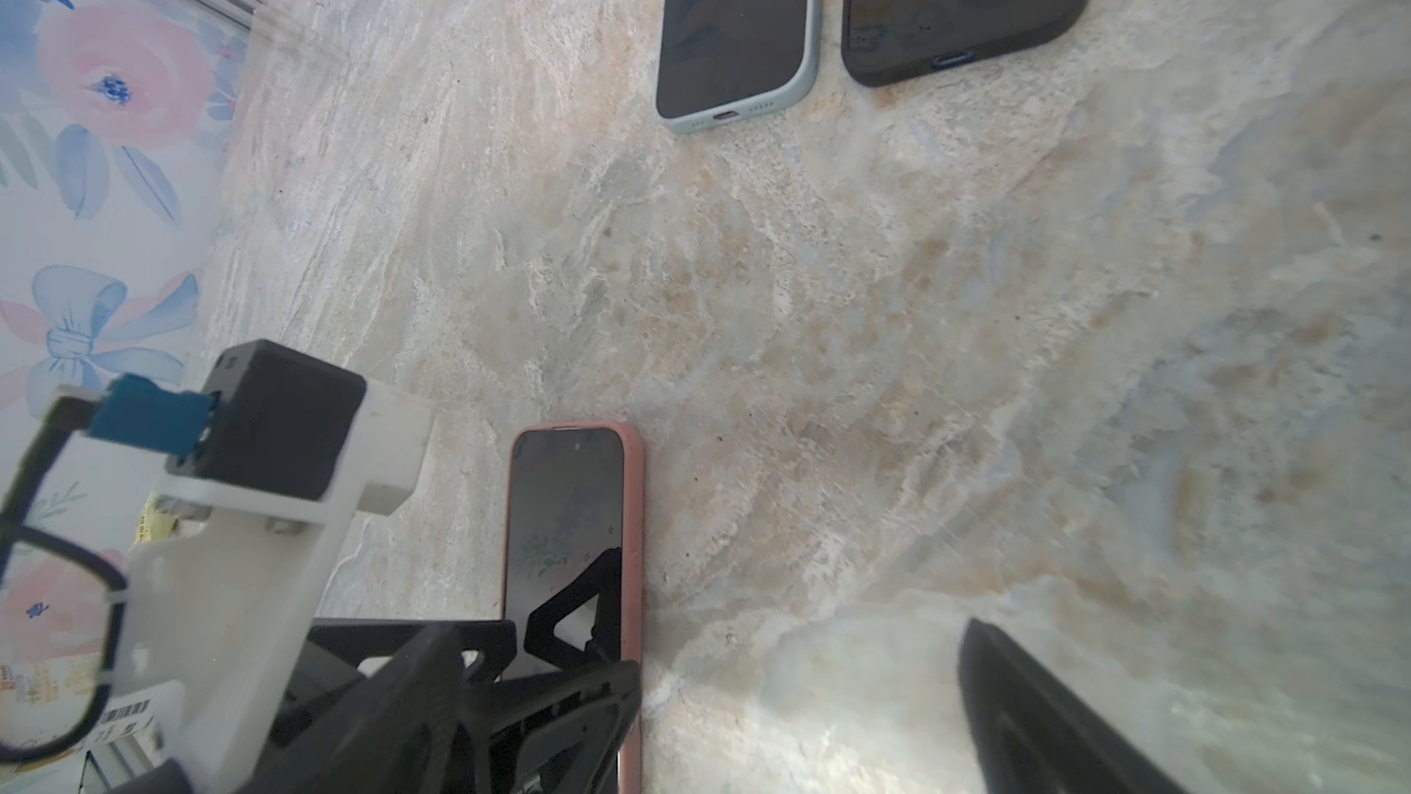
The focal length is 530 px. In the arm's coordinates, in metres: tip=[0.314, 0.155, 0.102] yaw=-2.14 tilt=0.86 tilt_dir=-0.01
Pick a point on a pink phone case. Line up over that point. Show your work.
Pink phone case: pixel (634, 761)
Spot straight below the gripper: (853, 579)
Error right in the image ≈ -0.088 m
Error up in the image ≈ -0.065 m
Image right, in the arm's axes = (cos(yaw), sin(yaw)) = (cos(-2.14), sin(-2.14)) = (-0.539, -0.842)
Image up, in the arm's axes = (-sin(yaw), cos(yaw)) = (0.842, -0.539)
Move = error right * image right + error up * image up = -0.088 * (-0.539, -0.842) + (-0.065) * (0.842, -0.539) = (-0.007, 0.109) m
Target = tip + move = (0.314, 0.155) + (-0.007, 0.109) = (0.307, 0.264) m
Distance to move = sqrt((-0.007)^2 + 0.109^2) = 0.109 m
Lined up already (within 0.02 m)? 0.109 >= 0.02, so no
